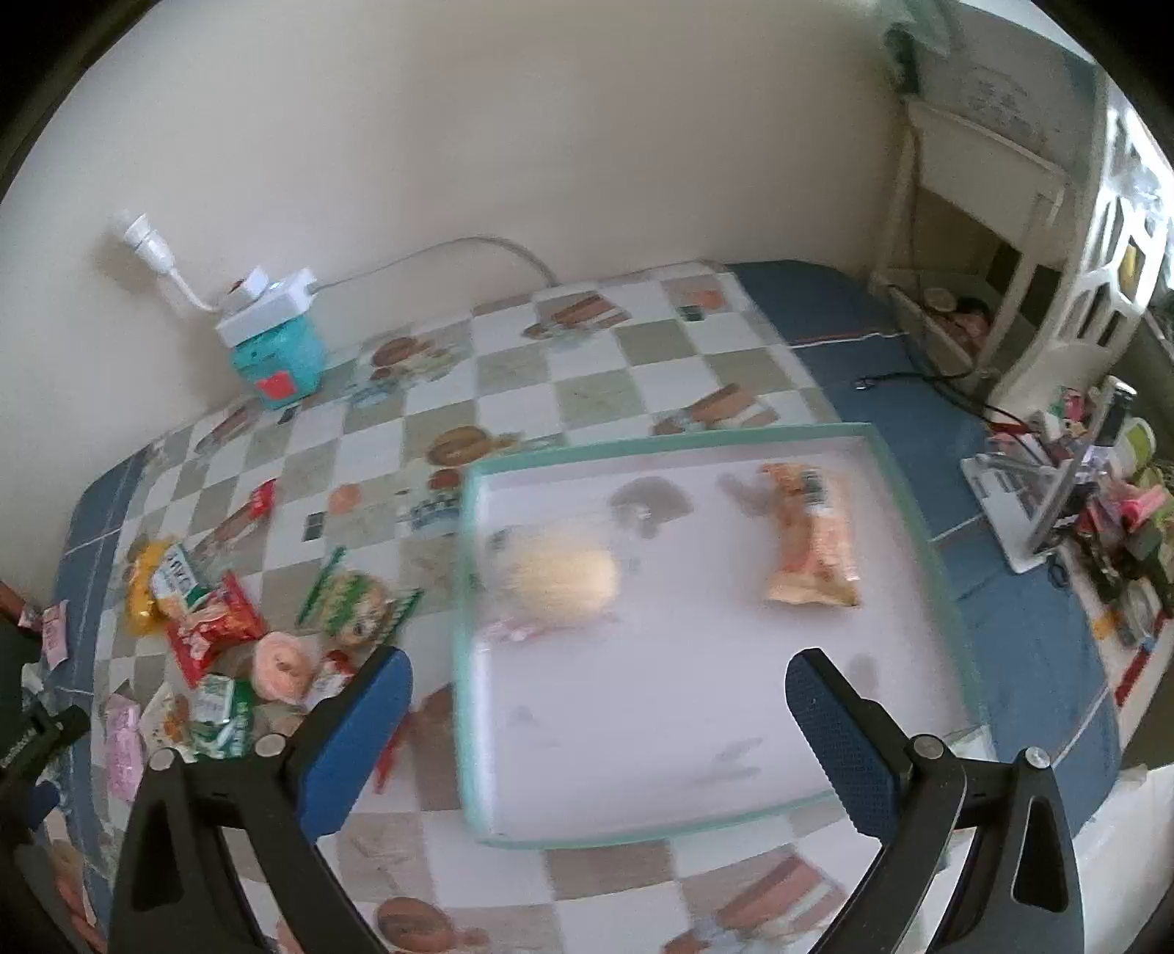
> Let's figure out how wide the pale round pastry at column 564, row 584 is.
about 5.6 centimetres
